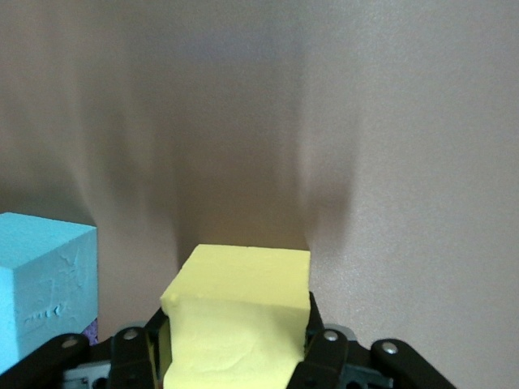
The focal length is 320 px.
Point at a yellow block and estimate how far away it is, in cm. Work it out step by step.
Position in the image: (237, 303)
Edges: (169, 316), (308, 316)
Size in the image = 308 − 169 = 139 px
Physical size ≈ 5.7 cm
Depth = focal length × physical size / size in the image = 320 × 5.7 / 139 = 13.1 cm
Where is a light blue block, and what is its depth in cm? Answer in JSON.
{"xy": [47, 255], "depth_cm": 14.8}
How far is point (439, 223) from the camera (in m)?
0.162
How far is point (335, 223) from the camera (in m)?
0.168
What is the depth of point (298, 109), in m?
0.158
